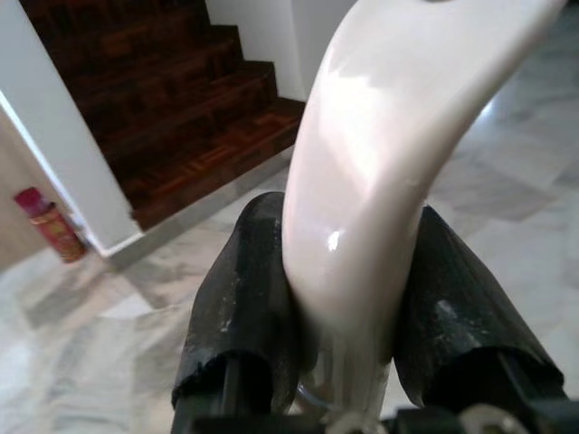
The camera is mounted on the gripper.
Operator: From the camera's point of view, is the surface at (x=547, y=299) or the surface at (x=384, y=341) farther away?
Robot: The surface at (x=547, y=299)
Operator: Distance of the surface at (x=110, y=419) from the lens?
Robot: 87.1 centimetres
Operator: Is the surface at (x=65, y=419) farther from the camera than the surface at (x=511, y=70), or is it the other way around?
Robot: The surface at (x=65, y=419)
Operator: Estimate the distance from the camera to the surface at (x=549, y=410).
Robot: 8.0 centimetres
